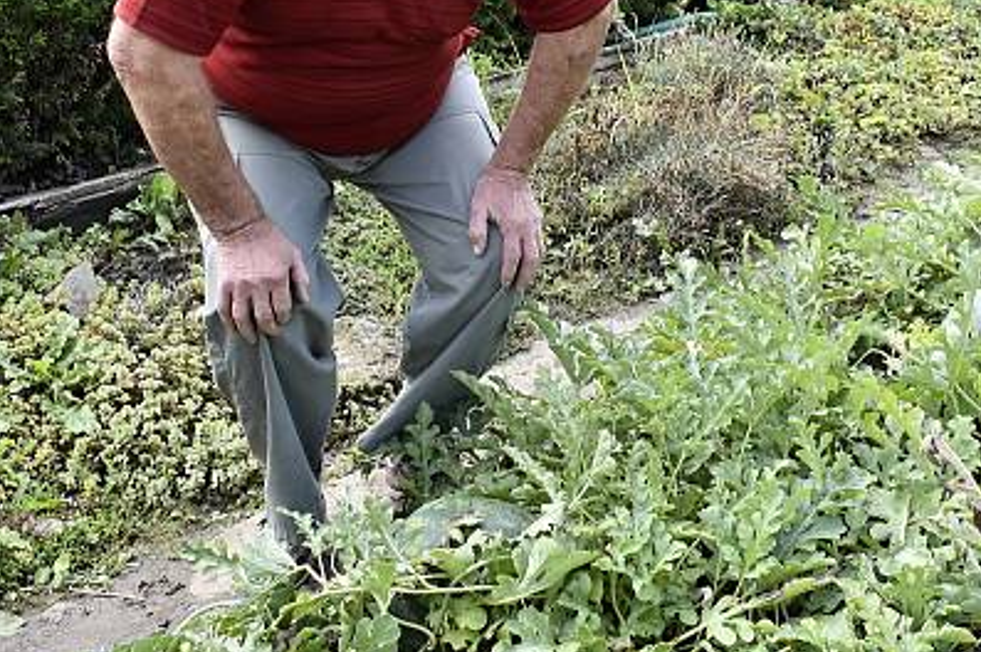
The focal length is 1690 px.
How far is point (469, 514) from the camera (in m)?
3.115
